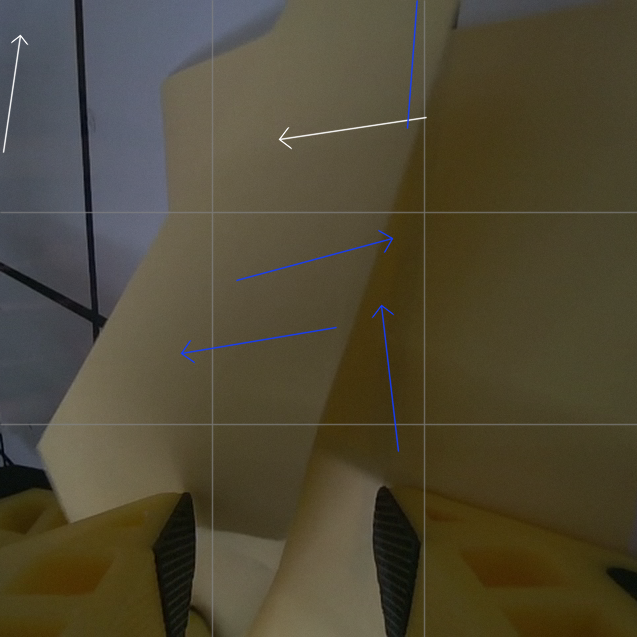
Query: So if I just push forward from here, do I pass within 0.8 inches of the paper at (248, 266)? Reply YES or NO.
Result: NO
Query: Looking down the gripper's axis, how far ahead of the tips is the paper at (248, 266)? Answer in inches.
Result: 0.8
